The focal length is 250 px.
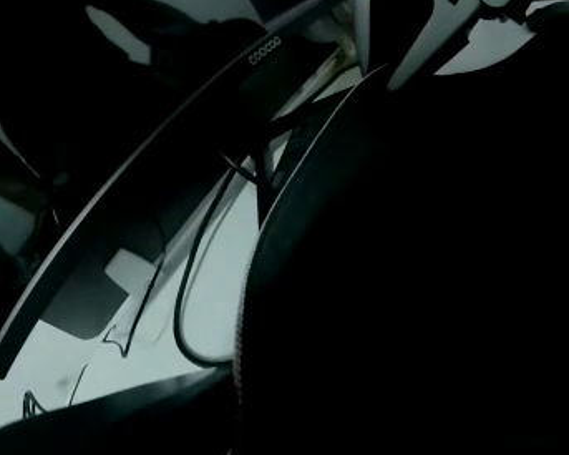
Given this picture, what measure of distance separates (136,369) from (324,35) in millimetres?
510

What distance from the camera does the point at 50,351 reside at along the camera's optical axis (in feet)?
0.755

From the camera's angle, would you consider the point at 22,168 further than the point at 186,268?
No

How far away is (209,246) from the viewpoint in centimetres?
24.2

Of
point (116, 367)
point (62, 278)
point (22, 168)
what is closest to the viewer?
point (22, 168)

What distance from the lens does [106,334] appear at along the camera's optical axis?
0.742 feet

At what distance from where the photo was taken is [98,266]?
204mm

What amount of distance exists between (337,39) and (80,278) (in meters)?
0.500

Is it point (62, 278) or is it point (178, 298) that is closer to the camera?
point (62, 278)

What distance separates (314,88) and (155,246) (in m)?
0.327

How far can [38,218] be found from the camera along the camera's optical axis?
0.325 feet

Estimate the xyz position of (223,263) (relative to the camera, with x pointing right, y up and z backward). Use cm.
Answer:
(-5.5, -3.2, -21.9)

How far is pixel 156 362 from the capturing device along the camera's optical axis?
17.8cm

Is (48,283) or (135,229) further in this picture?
(135,229)

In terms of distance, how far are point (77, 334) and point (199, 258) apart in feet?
0.533

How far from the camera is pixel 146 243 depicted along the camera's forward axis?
24.2 cm

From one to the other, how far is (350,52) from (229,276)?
1.353 ft

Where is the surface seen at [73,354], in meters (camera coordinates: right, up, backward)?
(-0.289, -0.176, -0.245)

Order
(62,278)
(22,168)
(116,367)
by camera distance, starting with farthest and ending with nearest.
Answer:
(116,367), (62,278), (22,168)

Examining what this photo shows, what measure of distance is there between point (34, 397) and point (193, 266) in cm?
33.5

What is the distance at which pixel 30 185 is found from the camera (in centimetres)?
9.4

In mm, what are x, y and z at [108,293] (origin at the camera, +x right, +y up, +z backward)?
(-185, -68, -218)

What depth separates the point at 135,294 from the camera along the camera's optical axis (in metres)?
0.235
